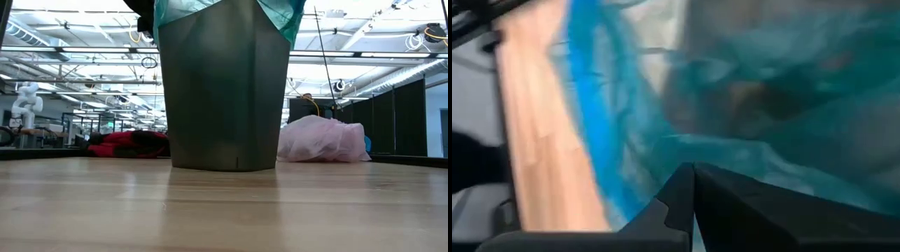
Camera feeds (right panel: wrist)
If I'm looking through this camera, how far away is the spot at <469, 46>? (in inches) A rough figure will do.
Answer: 20in.
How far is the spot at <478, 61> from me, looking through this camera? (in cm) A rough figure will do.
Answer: 51cm.
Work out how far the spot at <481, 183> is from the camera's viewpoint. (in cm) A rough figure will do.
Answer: 44cm.
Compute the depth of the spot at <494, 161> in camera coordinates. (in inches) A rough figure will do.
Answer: 18in.
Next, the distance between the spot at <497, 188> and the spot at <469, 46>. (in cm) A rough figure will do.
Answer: 29cm.
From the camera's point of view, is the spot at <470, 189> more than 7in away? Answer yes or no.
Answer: Yes.
